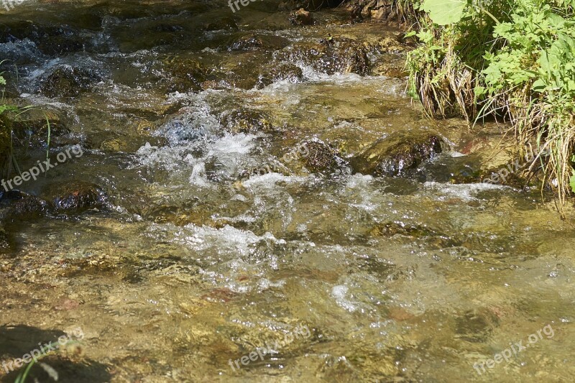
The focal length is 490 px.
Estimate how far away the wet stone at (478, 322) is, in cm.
277.5
